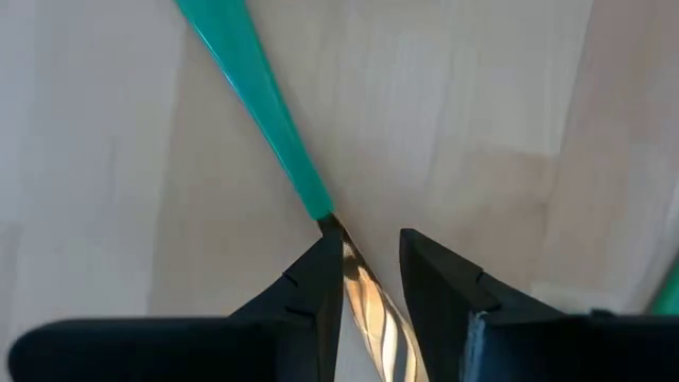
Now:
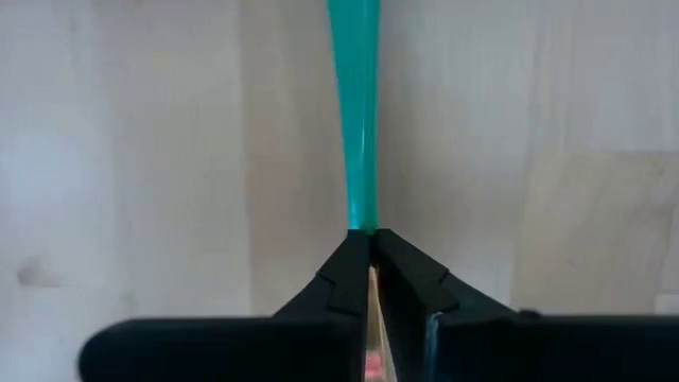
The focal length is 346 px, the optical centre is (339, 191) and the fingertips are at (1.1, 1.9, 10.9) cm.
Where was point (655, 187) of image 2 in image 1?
[536, 184]
